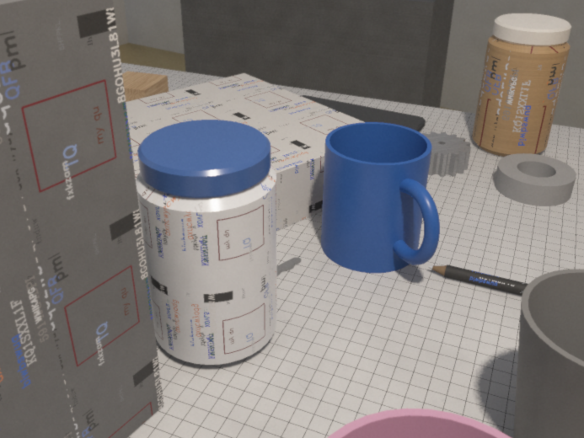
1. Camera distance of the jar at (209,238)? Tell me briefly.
Around 0.313 meters.
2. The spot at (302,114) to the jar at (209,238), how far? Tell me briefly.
Straight line: 0.275 meters.
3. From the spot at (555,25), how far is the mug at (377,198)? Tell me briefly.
Just about 0.279 meters.
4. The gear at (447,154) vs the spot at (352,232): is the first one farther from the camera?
yes
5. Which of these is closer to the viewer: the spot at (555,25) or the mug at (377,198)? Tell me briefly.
The nearer one is the mug at (377,198).
